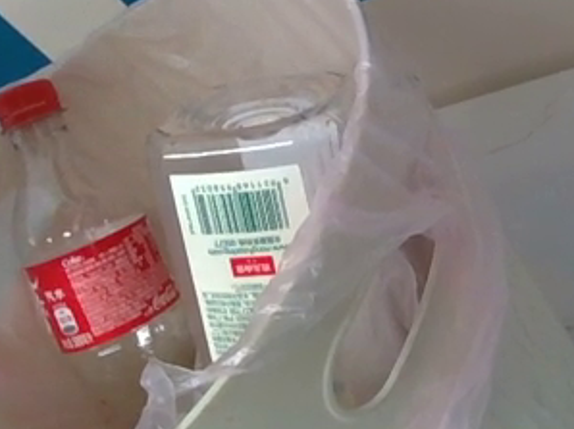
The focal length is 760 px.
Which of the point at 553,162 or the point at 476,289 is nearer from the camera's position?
the point at 476,289

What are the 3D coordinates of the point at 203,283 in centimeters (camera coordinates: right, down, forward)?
(-2.3, 1.9, 22.0)

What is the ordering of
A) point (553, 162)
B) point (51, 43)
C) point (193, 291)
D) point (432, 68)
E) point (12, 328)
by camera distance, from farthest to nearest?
point (51, 43), point (432, 68), point (553, 162), point (12, 328), point (193, 291)

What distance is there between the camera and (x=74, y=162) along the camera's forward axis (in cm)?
39.1

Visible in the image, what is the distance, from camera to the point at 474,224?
0.776 ft

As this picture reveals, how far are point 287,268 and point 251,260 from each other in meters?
0.025

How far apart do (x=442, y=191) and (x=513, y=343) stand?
0.301 feet

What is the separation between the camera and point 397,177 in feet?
0.689

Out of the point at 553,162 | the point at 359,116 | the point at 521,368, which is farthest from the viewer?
the point at 553,162

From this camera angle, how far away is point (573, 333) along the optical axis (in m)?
0.463

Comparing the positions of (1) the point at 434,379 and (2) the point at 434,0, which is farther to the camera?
(2) the point at 434,0

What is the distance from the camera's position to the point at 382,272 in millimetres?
231

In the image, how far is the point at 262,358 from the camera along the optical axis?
0.602ft

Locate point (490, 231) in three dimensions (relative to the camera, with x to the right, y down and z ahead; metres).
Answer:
(0.066, 0.005, 0.242)

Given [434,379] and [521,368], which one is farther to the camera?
[521,368]

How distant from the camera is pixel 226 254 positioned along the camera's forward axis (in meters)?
0.212

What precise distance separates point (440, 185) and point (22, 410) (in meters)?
0.273

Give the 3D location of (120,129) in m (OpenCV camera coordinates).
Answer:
(-0.086, -0.045, 0.399)

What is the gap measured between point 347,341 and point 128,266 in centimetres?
17.1

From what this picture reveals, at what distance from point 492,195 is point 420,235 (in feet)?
1.184

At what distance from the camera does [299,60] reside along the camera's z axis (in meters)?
0.331

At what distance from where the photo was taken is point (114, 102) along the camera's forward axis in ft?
1.286

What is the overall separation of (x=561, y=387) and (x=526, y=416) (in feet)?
0.135
